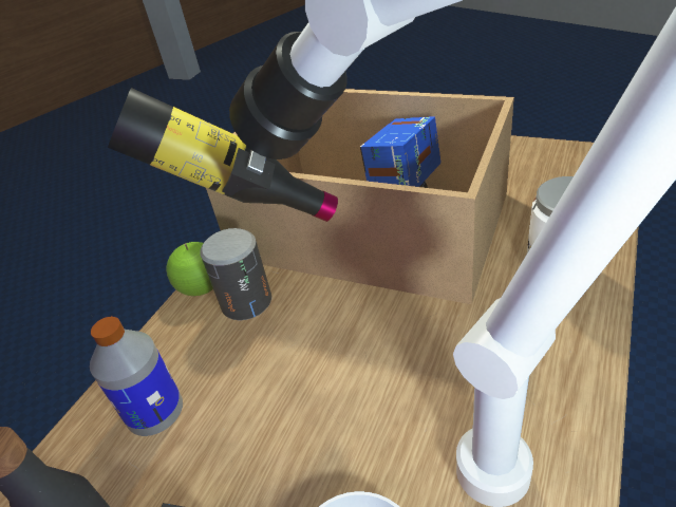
the surface at (187, 344) vs the surface at (449, 413) closest: The surface at (449, 413).
depth reading for the box at (402, 152): 0.755 metres.
distance camera to the can at (237, 274): 0.709 metres.
more remote of the surface at (496, 435) and the bottle at (134, 378): The bottle at (134, 378).
nearer the camera, the surface at (74, 341) or the surface at (336, 278): The surface at (336, 278).
the surface at (594, 492) observed depth: 0.528 metres.
